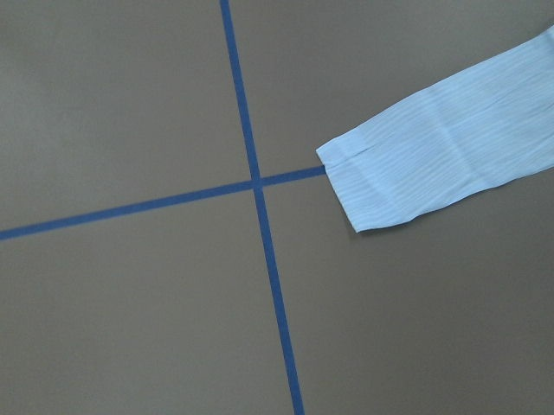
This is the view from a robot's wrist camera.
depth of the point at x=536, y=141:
0.423 metres
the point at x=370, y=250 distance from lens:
0.417 metres
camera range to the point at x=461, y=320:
0.404 metres
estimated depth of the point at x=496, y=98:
0.431 metres
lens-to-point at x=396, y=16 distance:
0.448 metres
